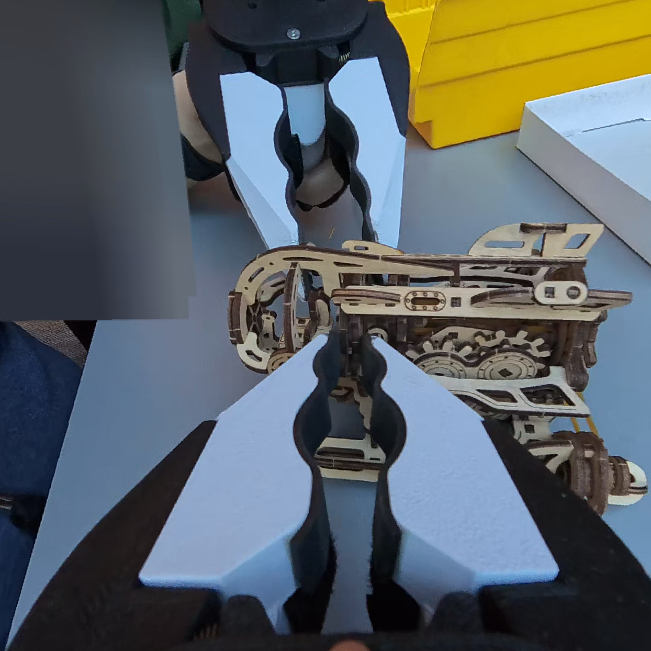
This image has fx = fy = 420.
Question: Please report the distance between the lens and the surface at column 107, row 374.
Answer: 24.7 cm

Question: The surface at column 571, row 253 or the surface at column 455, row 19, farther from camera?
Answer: The surface at column 455, row 19

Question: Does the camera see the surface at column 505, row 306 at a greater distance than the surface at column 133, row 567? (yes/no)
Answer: Yes

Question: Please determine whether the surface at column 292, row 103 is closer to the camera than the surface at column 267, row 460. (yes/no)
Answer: No

